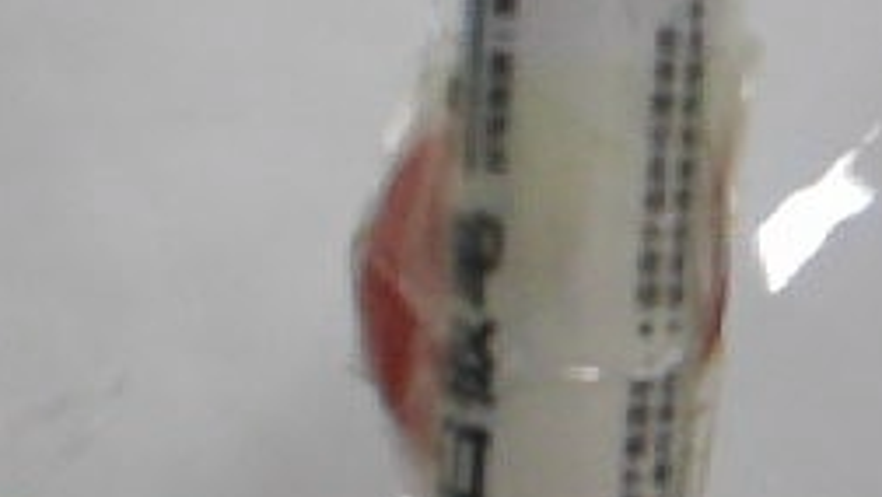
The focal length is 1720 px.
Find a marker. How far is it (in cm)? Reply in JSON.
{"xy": [593, 99], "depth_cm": 9.9}
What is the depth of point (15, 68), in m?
0.168
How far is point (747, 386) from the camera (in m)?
0.192
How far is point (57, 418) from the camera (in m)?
0.162
